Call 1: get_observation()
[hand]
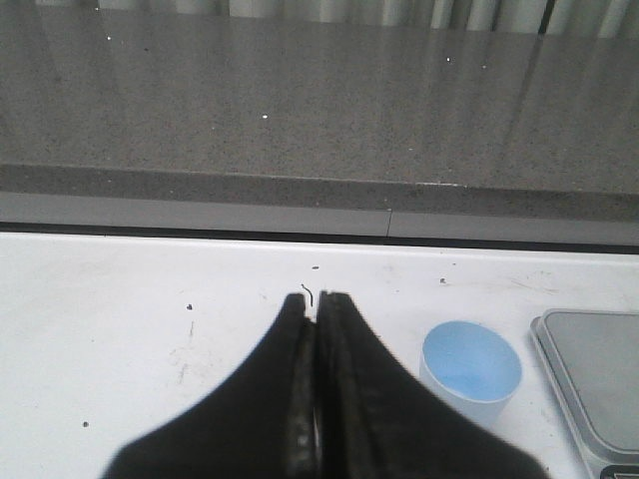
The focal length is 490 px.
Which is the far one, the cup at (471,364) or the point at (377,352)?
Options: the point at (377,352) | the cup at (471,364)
the cup at (471,364)

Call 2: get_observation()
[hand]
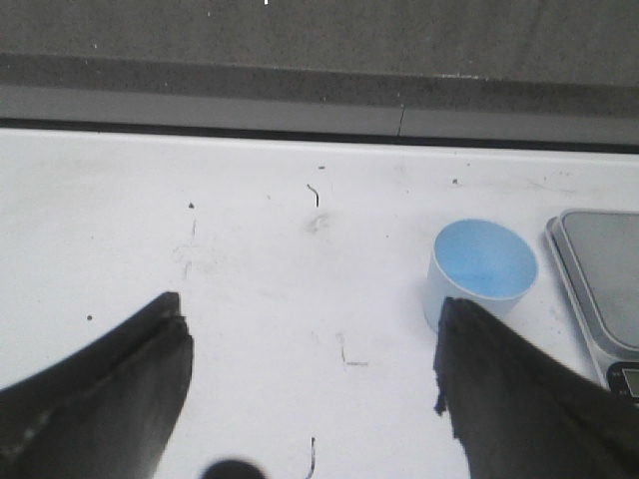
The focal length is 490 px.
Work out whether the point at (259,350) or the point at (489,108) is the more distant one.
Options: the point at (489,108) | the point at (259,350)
the point at (489,108)

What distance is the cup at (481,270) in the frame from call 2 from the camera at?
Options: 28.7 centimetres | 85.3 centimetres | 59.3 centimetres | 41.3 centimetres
41.3 centimetres

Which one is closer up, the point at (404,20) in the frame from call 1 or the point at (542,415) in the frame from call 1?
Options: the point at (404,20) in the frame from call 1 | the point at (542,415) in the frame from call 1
the point at (542,415) in the frame from call 1

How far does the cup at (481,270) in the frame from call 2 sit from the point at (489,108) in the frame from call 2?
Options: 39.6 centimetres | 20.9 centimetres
20.9 centimetres

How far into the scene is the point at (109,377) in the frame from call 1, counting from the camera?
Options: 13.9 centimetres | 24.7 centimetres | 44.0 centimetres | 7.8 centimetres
44.0 centimetres

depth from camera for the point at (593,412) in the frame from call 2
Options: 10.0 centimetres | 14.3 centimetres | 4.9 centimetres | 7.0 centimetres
7.0 centimetres

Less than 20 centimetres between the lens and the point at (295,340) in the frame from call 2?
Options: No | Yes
No

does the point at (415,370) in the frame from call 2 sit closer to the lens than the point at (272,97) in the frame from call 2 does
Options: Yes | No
Yes

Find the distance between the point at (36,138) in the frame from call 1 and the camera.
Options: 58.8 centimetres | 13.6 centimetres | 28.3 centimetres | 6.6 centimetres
58.8 centimetres

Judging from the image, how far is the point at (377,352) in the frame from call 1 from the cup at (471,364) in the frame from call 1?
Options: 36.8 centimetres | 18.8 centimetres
36.8 centimetres

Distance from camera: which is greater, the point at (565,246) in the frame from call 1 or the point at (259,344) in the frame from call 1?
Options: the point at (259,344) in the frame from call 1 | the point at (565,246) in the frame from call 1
the point at (565,246) in the frame from call 1

